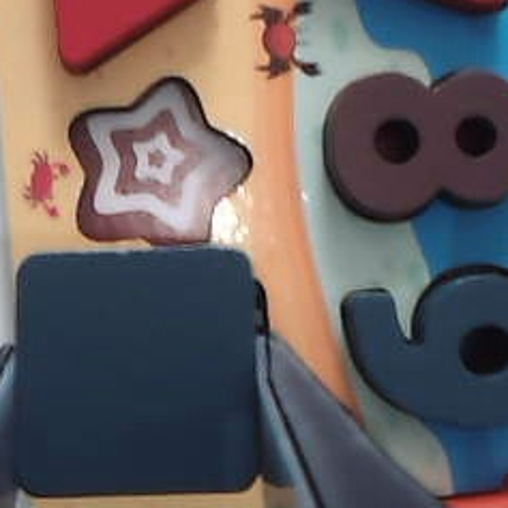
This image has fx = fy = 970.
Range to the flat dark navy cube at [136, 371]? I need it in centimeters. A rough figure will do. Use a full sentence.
The flat dark navy cube at [136, 371] appears at a camera distance of 11 cm.

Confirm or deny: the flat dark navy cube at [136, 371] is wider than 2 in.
no

